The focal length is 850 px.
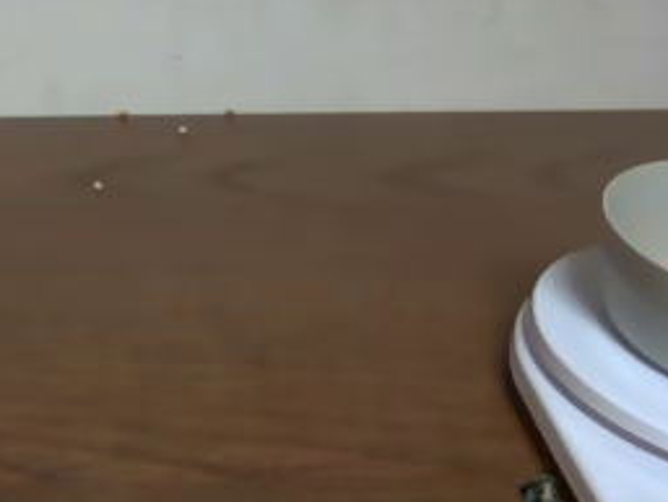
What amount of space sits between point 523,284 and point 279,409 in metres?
0.160

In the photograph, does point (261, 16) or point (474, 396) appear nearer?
point (474, 396)

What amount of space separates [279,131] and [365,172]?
0.079 m

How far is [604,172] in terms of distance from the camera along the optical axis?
0.572 metres

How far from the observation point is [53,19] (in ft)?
1.786

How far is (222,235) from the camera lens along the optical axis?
1.509 ft

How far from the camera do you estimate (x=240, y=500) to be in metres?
0.304

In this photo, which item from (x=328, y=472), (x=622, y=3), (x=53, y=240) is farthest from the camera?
(x=622, y=3)

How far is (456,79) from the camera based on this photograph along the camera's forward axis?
634 millimetres

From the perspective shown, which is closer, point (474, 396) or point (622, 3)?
point (474, 396)

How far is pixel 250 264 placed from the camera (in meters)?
0.438

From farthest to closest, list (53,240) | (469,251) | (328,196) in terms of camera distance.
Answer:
1. (328,196)
2. (469,251)
3. (53,240)

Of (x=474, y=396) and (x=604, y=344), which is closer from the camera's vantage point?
(x=604, y=344)

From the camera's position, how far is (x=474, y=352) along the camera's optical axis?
399mm

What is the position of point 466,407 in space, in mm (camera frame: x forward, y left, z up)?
(365, -52, -64)

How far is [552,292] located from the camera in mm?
374

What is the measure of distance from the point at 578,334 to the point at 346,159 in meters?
0.244

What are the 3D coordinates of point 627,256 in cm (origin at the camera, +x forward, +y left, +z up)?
(32.5, -10.0, -0.2)

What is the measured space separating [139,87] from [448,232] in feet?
0.801

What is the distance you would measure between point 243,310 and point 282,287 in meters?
0.028

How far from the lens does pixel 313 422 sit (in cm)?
34.4

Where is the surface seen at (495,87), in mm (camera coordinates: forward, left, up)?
(644, -111, 118)

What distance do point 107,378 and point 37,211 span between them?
152mm
